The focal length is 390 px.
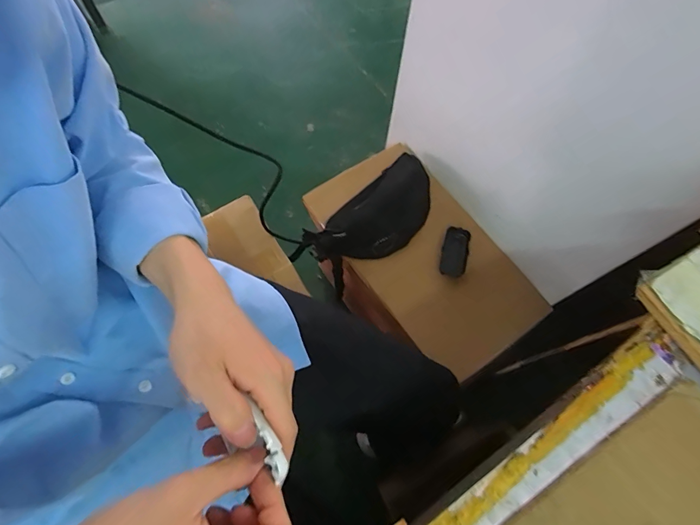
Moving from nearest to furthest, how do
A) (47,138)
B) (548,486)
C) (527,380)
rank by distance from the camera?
(47,138) → (548,486) → (527,380)

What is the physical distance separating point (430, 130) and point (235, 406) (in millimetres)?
739

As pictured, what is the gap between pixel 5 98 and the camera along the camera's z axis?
228 mm

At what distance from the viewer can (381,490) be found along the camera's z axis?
85.4 centimetres

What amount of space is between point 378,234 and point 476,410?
1.465 feet

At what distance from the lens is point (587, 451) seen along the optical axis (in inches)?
12.92

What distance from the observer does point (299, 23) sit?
1540mm

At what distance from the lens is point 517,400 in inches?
32.86

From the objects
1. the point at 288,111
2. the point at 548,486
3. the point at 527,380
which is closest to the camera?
the point at 548,486

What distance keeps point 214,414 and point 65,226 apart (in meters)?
0.176

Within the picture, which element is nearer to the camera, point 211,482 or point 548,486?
point 211,482

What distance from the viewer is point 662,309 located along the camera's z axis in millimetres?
359

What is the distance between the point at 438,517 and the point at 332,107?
1293 millimetres

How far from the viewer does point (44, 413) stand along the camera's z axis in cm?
31.4

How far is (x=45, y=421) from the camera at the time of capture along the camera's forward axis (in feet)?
1.034

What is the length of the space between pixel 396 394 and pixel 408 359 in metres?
0.086

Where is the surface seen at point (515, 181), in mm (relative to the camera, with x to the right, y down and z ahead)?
(305, -148, 723)

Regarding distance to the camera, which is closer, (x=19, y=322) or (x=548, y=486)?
(x=19, y=322)

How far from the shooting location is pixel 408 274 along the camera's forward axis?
80.1 centimetres

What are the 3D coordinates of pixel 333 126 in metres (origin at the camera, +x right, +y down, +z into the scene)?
(-0.054, -0.460, 1.327)

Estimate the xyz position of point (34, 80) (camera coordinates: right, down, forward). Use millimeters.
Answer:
(-190, -110, 237)

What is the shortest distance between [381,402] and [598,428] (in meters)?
0.654

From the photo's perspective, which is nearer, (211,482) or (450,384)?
(211,482)
